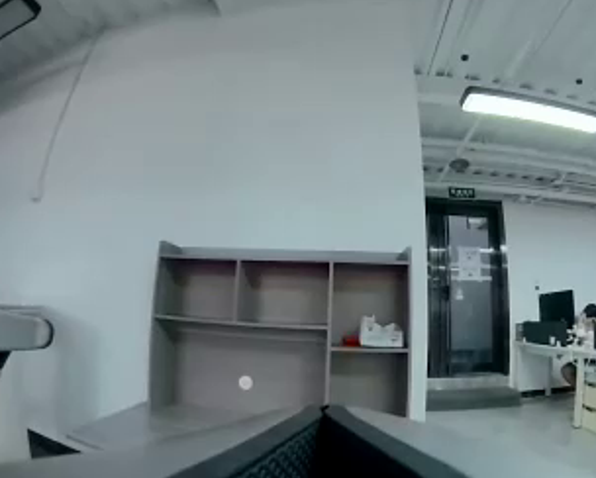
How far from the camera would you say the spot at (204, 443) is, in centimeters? 6.9 centimeters
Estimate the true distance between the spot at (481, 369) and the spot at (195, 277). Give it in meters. 3.678 meters
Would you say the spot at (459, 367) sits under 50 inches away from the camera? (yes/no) no
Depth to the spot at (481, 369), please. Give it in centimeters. 310.5 centimeters
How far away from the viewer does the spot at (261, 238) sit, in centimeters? 110.7 centimeters
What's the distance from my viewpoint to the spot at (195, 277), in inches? 43.9 inches
